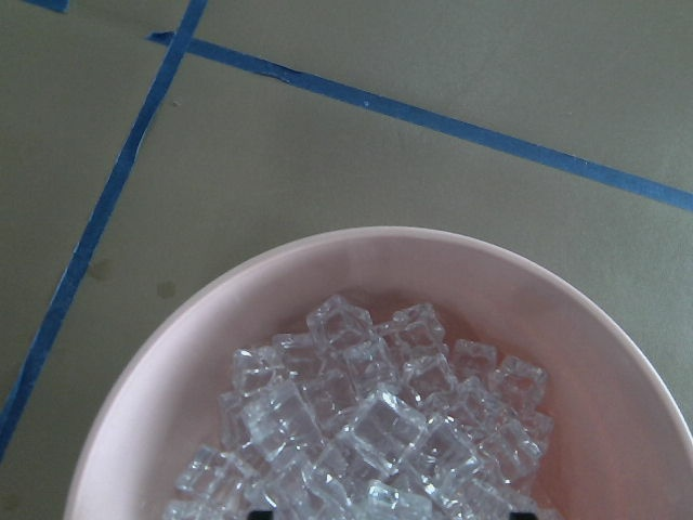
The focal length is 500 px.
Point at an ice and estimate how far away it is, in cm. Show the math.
Position in the image: (518, 381)
Endpoints: (500, 365), (541, 400)
Size in the image = sqrt((541 - 500)^2 + (400 - 365)^2) = 54 px
Real size ≈ 2.2 cm
Depth = focal length * real size / size in the image = 500 * 2.2 / 54 = 20.4 cm
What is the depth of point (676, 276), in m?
0.27
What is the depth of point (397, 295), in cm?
21.7
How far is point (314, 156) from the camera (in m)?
0.28
